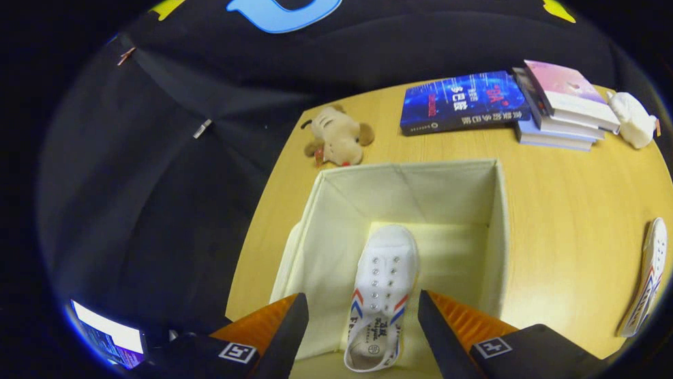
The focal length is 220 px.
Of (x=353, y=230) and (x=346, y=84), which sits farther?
(x=346, y=84)

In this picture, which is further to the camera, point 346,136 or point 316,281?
point 346,136

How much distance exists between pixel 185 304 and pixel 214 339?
893 mm

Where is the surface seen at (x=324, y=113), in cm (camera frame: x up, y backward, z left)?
(24.7, -59.9, 3.7)

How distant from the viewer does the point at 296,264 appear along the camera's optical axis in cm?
20.9

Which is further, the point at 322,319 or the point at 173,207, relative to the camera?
the point at 173,207

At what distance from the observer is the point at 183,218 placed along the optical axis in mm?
720

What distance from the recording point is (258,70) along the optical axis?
0.69 m

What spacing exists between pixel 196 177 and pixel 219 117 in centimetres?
30.4

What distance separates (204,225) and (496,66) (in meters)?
1.22

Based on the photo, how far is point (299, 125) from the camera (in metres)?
0.85

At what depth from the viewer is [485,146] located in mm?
349

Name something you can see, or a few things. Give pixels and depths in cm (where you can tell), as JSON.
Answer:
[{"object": "open cream fabric storage box", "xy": [331, 194], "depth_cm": 26.7}, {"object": "white canvas shoe", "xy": [382, 289], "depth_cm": 25.5}, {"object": "lit screen", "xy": [109, 341]}, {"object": "small tan plush toy", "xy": [339, 136], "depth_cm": 50.8}, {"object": "blue book", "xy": [460, 102], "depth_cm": 36.4}, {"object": "white plush", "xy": [634, 119]}]

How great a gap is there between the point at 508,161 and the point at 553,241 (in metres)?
0.18

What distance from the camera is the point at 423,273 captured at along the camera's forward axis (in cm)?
27.8

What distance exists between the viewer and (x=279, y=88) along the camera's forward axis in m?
0.77

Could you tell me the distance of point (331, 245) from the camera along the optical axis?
0.27 metres

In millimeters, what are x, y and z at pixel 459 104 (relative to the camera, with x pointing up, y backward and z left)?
(197, -361, -232)
